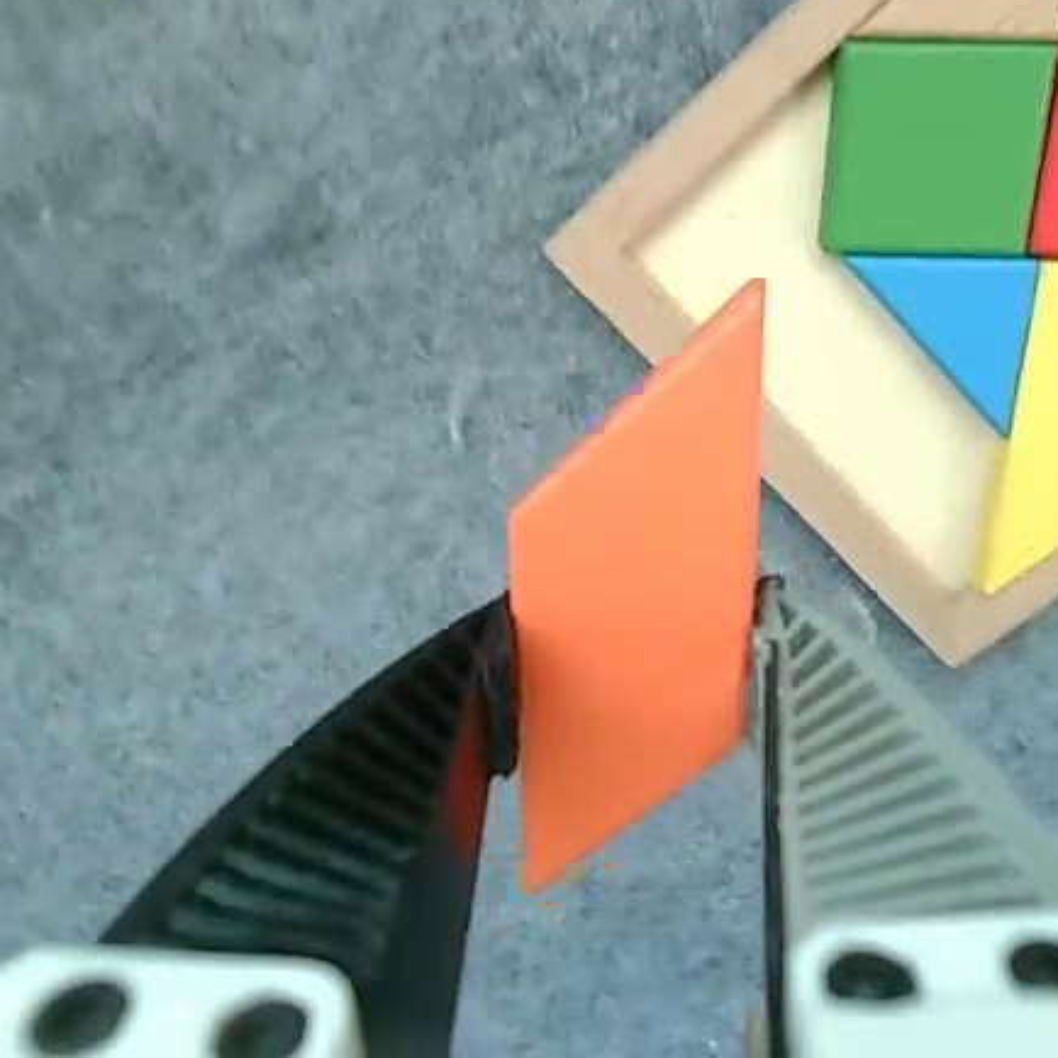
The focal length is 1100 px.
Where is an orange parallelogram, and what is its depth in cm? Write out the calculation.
Position in the image: (642, 581)
Opposite edges: (507, 582), (755, 587)
Size in the image = √((755 − 507)² + (587 − 582)²) = 248 px
Actual size ≈ 2.9 cm
Distance = focal length × actual size / size in the image = 1100 × 2.9 / 248 = 12.9 cm
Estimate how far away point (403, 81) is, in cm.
19.3
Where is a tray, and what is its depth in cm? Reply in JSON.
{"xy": [617, 276], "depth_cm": 19.7}
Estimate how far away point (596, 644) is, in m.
0.130
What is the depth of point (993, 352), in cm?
19.8
